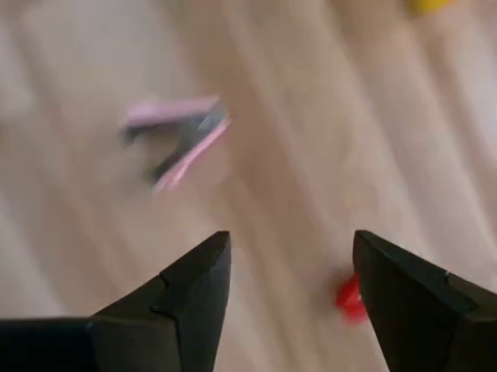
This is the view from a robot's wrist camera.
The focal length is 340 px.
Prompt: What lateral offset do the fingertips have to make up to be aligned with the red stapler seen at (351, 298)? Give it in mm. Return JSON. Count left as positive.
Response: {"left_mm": -42}

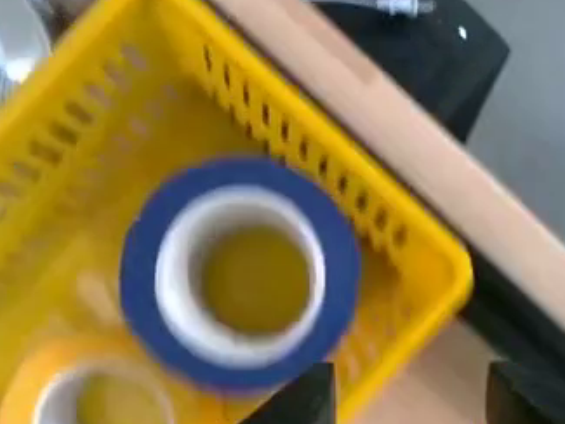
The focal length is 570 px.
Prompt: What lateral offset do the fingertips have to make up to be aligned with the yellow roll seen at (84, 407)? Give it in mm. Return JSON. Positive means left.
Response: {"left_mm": 104}

